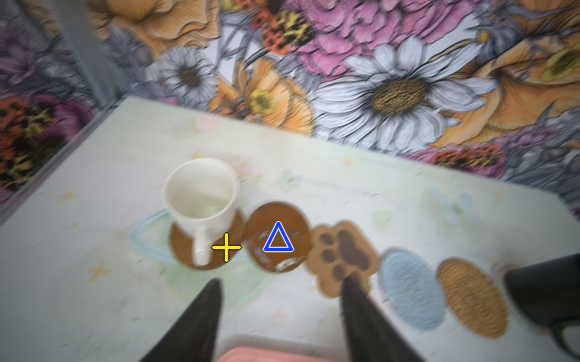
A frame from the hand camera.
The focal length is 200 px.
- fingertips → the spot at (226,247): 23.2 cm
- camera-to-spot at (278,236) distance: 32.8 cm
